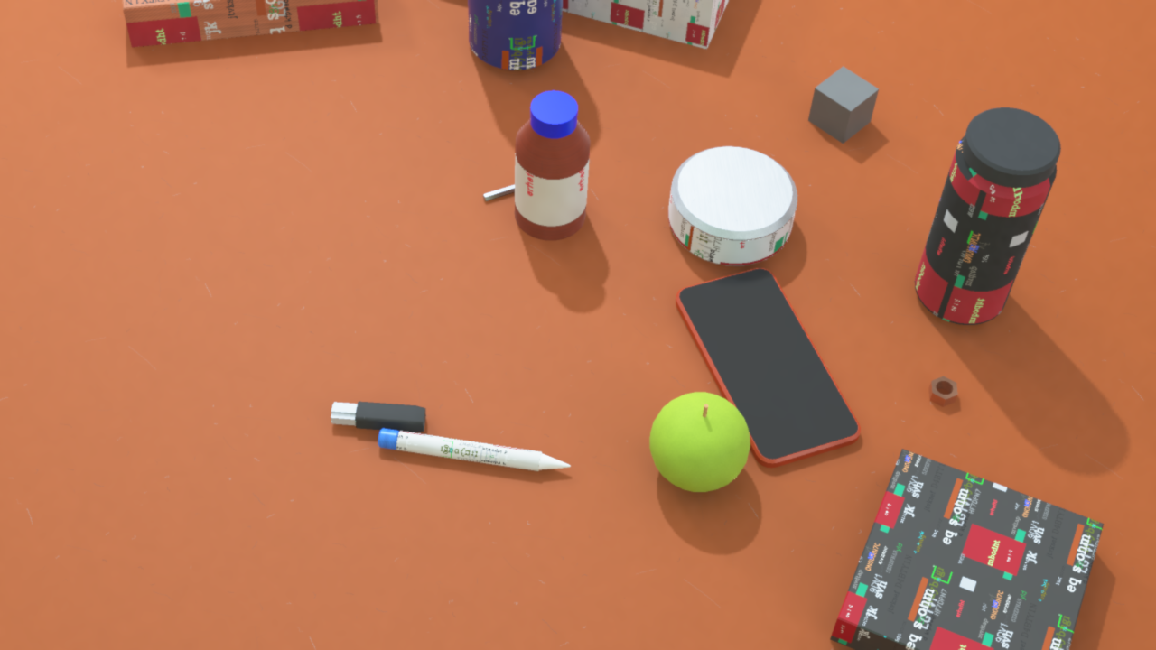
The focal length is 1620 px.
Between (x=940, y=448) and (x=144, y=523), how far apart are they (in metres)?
0.485

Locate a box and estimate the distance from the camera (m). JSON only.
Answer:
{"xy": [966, 567], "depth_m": 0.924}

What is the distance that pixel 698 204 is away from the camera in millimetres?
1077

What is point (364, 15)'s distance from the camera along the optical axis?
47.86 inches

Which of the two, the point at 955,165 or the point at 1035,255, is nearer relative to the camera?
the point at 955,165

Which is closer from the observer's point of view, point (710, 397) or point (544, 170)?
point (710, 397)

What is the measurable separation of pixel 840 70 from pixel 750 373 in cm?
26.7

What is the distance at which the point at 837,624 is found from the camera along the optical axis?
2.971 feet

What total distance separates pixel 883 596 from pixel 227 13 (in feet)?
2.094

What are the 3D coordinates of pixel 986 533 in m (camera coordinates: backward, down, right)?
(-0.938, 0.121, 0.237)

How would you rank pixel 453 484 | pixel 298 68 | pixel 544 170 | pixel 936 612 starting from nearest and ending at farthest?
pixel 936 612 < pixel 453 484 < pixel 544 170 < pixel 298 68

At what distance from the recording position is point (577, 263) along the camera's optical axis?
108.7 cm

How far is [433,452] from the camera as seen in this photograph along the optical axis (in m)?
0.981

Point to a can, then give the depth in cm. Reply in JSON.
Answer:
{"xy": [731, 206], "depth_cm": 107.7}

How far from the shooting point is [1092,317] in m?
1.076

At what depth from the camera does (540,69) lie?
1201mm

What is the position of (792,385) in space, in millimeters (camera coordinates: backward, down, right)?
(-1022, 38, 135)

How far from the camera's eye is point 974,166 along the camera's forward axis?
964 millimetres

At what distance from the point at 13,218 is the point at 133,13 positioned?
0.601 feet
